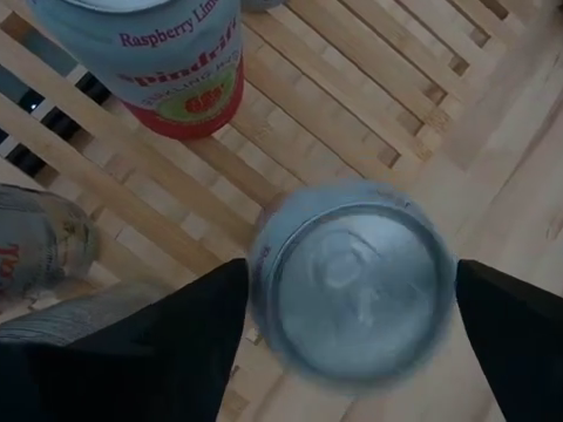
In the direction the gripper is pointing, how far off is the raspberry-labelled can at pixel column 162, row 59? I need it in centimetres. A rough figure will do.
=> ~3 cm
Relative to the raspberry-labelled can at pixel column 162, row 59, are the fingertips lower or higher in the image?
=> lower
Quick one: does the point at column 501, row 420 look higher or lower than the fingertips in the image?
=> lower
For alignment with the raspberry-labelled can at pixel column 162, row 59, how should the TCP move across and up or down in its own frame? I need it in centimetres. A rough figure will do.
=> left 6 cm, then up 6 cm
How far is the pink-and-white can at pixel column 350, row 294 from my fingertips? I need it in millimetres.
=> ~15 mm
